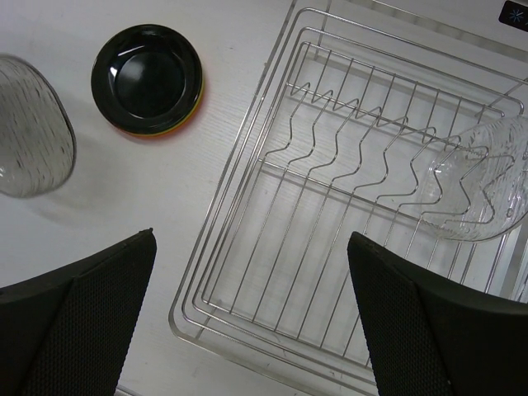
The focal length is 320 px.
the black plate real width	15.1 centimeters
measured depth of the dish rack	44.2 centimeters
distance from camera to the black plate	44.0 centimeters
